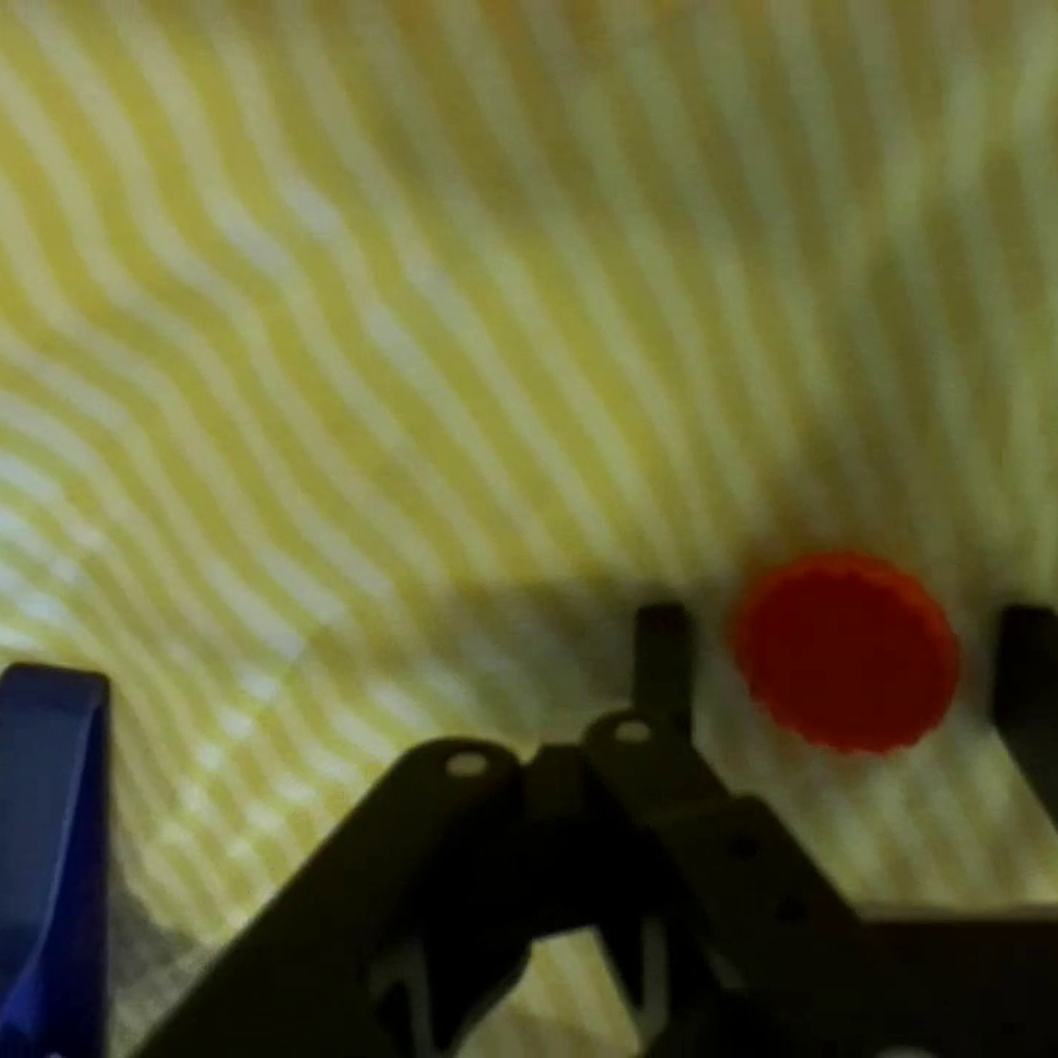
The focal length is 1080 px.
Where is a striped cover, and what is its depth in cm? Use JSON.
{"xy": [313, 340], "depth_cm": 13.5}
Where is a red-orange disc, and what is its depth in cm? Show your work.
Pixel: (842, 626)
Edge pixels: (735, 653), (957, 653)
Span in pixels = 957 - 735 = 222 px
Actual span ~ 3.0 cm
Distance from the camera = focal length * actual span / span in pixels = 1080 * 3.0 / 222 = 14.6 cm
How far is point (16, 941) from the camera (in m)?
0.17
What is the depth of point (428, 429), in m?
0.14
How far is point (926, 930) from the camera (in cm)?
9.4
